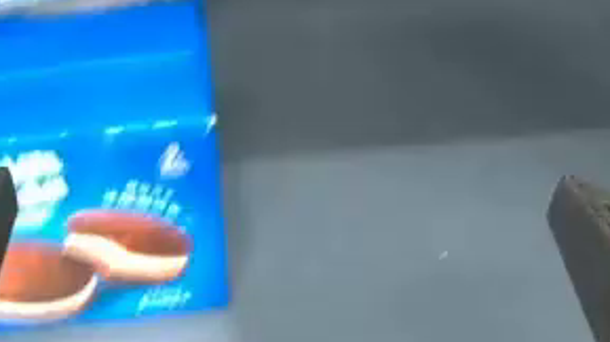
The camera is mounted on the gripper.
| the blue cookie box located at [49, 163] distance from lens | 19 centimeters |
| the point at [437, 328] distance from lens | 23 centimeters |
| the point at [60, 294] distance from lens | 22 centimeters |
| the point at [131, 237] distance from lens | 21 centimeters |
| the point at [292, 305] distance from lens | 24 centimeters |
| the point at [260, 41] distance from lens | 36 centimeters |
